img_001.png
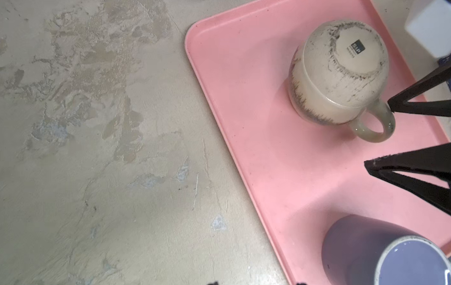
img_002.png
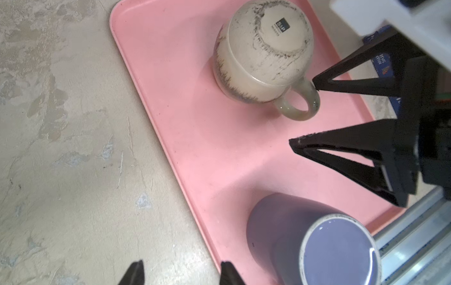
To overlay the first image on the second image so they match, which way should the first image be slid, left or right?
left
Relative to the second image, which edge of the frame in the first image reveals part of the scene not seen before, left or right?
left
